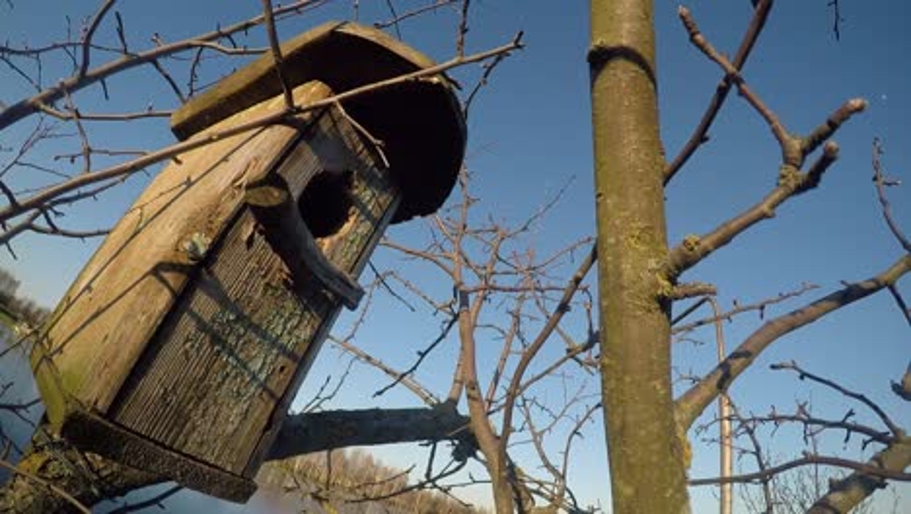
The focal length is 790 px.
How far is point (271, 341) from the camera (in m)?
0.41
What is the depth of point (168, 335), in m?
0.37
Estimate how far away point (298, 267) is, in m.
0.41
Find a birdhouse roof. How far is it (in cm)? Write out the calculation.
Location: (382, 111)
Opposite edges: (234, 73), (464, 139)
Apparent size = √((464 − 234)² + (139 − 73)²) = 239 px
Physical size ≈ 14.4 cm
Distance from the camera = focal length × physical size / apparent size = 790 × 14.4 / 239 = 47.6 cm
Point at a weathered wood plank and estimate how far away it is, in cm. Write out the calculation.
Location: (254, 324)
Opposite edges: (172, 444), (366, 148)
Apparent size = √((366 − 172)² + (444 − 148)²) = 354 px
Physical size ≈ 17.8 cm
Distance from the camera = focal length × physical size / apparent size = 790 × 17.8 / 354 = 39.7 cm
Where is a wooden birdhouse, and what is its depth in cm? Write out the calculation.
Location: (246, 257)
Opposite edges: (98, 452), (405, 47)
Apparent size = √((405 − 98)² + (452 − 47)²) = 508 px
Physical size ≈ 26.0 cm
Distance from the camera = focal length × physical size / apparent size = 790 × 26.0 / 508 = 40.4 cm
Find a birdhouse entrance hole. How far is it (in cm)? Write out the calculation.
Location: (327, 203)
Opposite edges: (314, 236), (339, 172)
Apparent size = √((339 − 314)² + (236 − 172)²) = 69 px
Physical size ≈ 4.6 cm
Distance from the camera = focal length × physical size / apparent size = 790 × 4.6 / 69 = 52.7 cm
